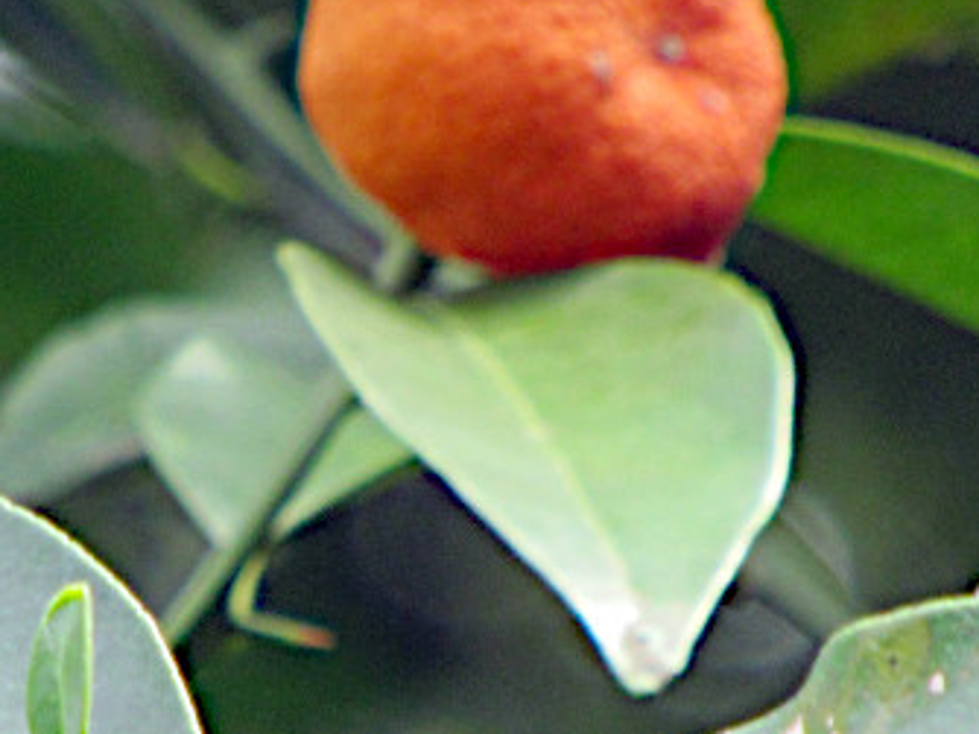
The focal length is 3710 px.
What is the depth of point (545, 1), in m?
0.34
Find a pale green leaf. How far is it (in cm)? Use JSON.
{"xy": [588, 428], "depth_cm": 29.9}
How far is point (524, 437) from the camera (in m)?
0.30
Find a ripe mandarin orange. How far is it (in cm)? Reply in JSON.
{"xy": [542, 62], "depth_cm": 33.4}
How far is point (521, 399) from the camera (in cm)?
30.4
